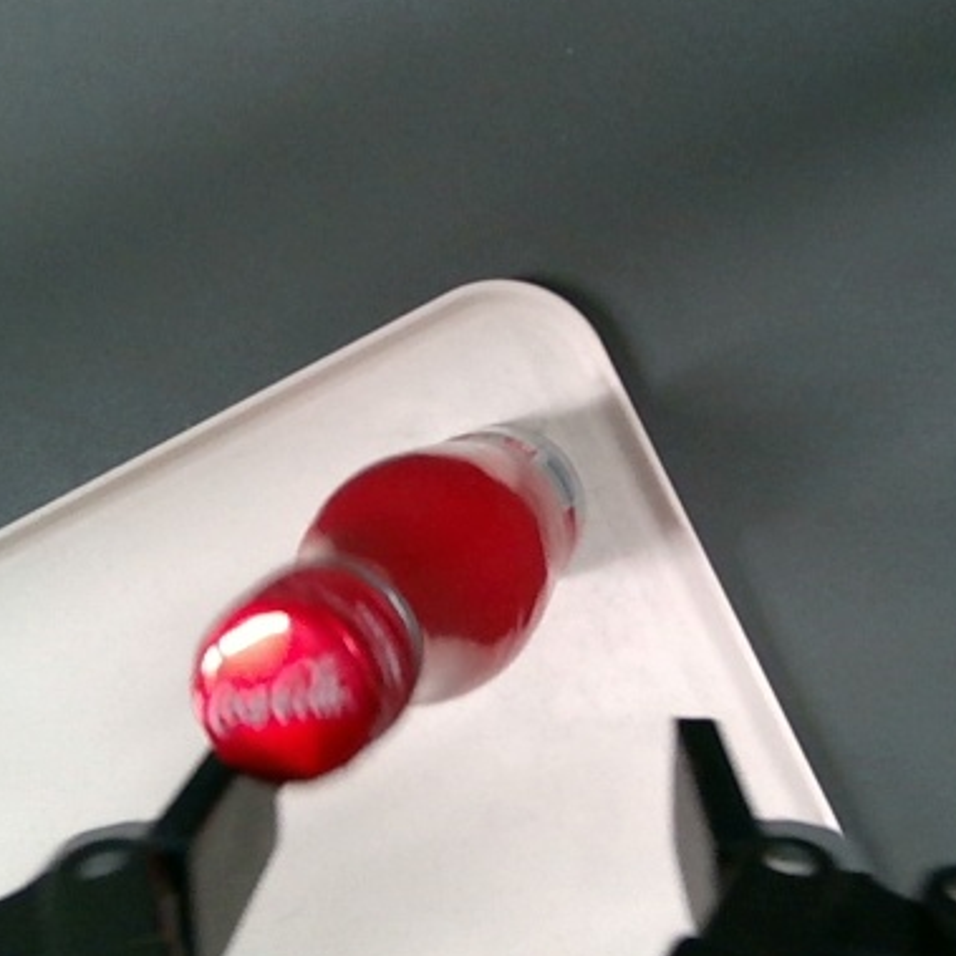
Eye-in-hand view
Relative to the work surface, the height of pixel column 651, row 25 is 0 cm.
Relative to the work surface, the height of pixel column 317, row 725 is 18 cm.
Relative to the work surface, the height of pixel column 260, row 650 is 18 cm.
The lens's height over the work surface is 30 cm.
